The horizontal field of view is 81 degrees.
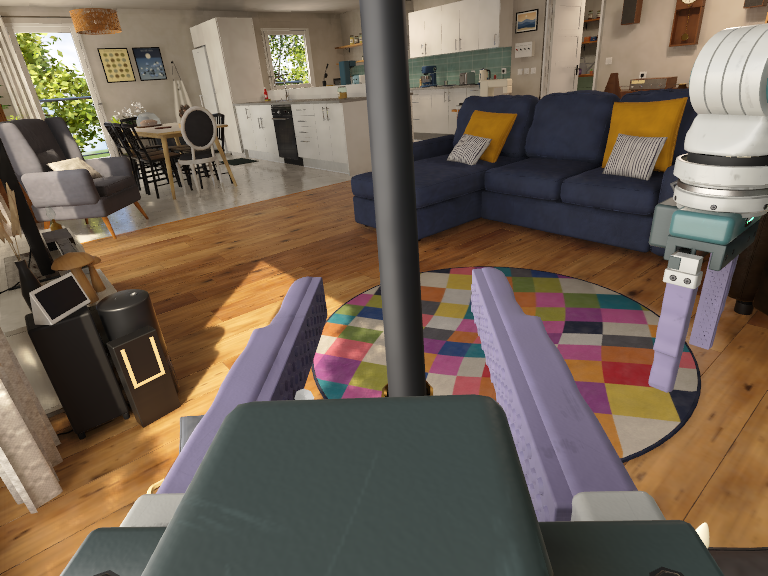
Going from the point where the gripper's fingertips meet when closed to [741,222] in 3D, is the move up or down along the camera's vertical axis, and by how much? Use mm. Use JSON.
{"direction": "up", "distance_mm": 49}

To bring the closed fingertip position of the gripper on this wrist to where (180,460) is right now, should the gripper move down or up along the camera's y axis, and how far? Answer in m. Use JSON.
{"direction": "down", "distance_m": 0.032}

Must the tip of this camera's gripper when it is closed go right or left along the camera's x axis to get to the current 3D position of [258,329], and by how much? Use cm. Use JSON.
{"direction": "left", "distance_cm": 4.2}

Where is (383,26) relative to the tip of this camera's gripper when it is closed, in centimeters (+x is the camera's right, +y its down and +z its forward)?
(-0.5, -9.8, -0.4)

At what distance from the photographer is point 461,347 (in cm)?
198.1

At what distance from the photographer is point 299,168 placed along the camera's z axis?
21.841 ft

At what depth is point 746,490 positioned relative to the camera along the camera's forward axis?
124.4 centimetres

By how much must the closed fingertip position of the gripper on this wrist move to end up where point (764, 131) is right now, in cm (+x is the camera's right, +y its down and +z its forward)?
(24.6, -10.5, 12.9)

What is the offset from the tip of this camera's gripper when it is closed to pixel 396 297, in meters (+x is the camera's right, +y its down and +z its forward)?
(0.001, 0.003, 0.042)

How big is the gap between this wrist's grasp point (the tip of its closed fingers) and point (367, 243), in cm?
321.7

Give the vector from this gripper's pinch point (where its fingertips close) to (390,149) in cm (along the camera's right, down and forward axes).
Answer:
(-0.2, -5.8, 1.4)

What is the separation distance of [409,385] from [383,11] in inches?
6.51

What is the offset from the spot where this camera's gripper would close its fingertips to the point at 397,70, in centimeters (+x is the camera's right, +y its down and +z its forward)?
(0.0, -8.5, 0.3)

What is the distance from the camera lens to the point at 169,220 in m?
4.432

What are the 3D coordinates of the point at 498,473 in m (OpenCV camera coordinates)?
(0.010, 0.016, 0.039)

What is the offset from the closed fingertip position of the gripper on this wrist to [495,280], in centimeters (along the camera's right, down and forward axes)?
(3.2, -0.4, -1.8)

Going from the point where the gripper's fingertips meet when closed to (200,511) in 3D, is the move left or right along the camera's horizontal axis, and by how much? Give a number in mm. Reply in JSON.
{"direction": "left", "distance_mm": 21}

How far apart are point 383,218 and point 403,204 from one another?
0.011m

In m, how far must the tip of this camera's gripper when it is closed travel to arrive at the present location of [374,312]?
2.175
